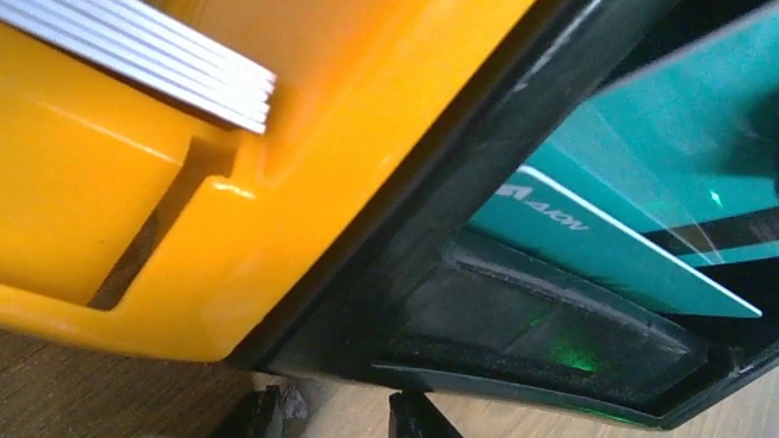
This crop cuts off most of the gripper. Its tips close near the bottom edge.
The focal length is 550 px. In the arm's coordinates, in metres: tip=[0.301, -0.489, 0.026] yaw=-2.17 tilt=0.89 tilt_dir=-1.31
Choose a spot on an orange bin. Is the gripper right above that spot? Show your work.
Orange bin: pixel (53, 167)
Spot straight below the gripper: (300, 418)
Gap right in the picture ≈ -0.054 m
Gap up in the picture ≈ 0.029 m
Picture right, in the arm's axes = (cos(yaw), sin(yaw)) = (cos(-2.17), sin(-2.17)) = (-0.564, -0.826)
Picture up, in the arm's axes = (-sin(yaw), cos(yaw)) = (0.826, -0.564)
Move = gap right × picture right + gap up × picture up = -0.054 × (-0.564, -0.826) + 0.029 × (0.826, -0.564) = (0.054, 0.028) m
Goal = tip + move = (0.301, -0.489) + (0.054, 0.028) = (0.355, -0.461) m
Distance to move = √(0.054² + 0.028²) = 0.061 m
Lined up (within 0.02 m)? 0.061 ≥ 0.02, so no
